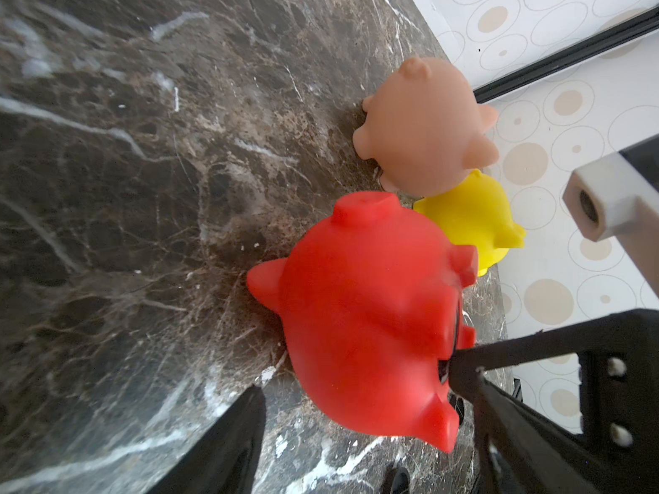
### Which direction, right or left, do you sweep the peach-pink piggy bank @ (x=426, y=125) to get it farther from the gripper, as the camera sees it?
Options: left | right
right

### Cutting away the image from the bottom up, is the peach-pink piggy bank @ (x=426, y=125) gone before the yellow piggy bank @ (x=471, y=213)?
Options: no | yes
no

